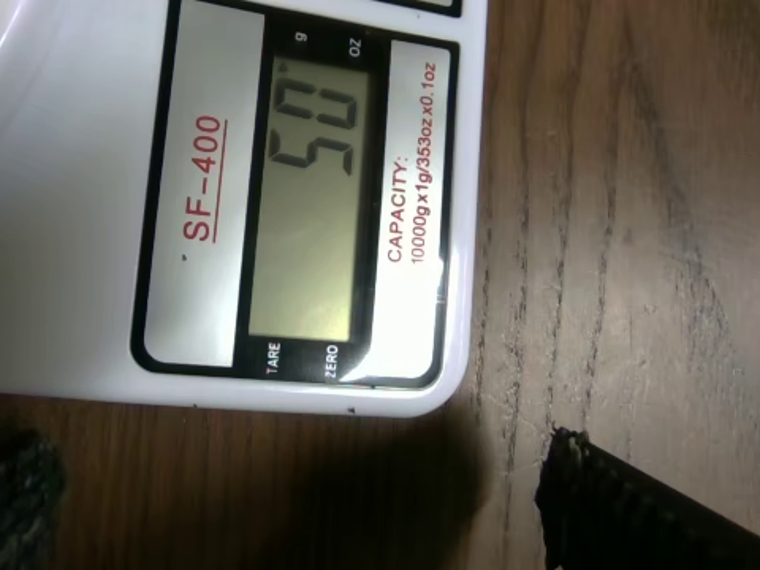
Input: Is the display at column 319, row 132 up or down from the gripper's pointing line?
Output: up
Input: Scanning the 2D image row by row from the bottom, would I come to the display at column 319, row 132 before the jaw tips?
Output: no
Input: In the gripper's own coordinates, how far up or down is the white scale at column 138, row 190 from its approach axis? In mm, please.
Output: up: 48 millimeters
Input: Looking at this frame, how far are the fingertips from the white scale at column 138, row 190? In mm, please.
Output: around 58 millimeters
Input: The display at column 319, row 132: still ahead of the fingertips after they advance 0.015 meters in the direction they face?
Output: yes
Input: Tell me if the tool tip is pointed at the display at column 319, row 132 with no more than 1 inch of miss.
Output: no
